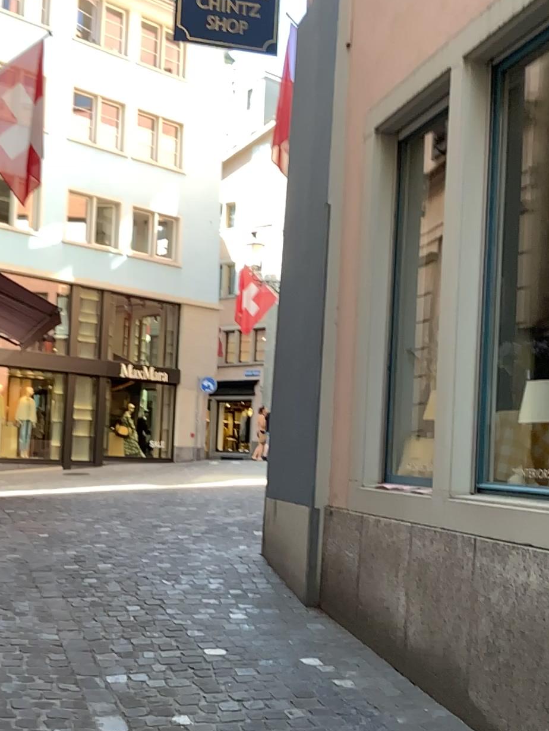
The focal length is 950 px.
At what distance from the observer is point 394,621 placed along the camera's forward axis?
15.2ft

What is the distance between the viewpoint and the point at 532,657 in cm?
349

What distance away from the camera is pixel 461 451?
172 inches

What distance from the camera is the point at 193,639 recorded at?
4.79m

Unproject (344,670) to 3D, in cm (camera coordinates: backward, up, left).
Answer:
(-445, -144, -34)

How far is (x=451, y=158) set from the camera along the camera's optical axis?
4.53 metres

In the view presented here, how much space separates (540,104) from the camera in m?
4.57

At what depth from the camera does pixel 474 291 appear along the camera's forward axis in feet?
14.5

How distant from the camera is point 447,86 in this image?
4683 mm

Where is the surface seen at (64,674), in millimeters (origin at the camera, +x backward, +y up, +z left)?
(-4073, -1352, 918)

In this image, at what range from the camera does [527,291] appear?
182 inches

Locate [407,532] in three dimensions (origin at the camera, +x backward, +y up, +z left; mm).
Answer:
(-4633, -815, -649)
